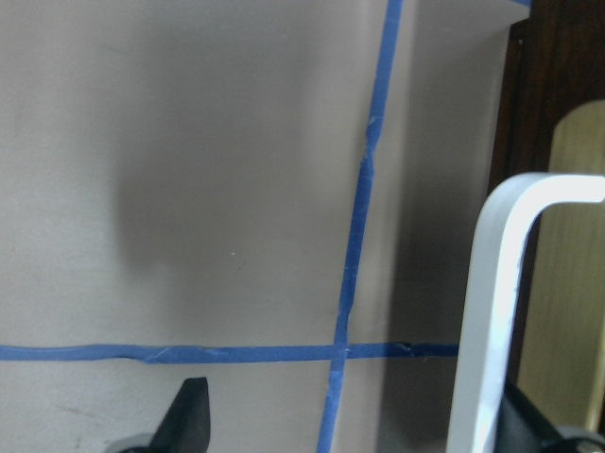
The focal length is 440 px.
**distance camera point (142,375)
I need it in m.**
0.248 meters

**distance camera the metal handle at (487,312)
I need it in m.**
0.151 meters

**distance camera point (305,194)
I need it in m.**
0.262 meters

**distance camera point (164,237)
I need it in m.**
0.240 meters

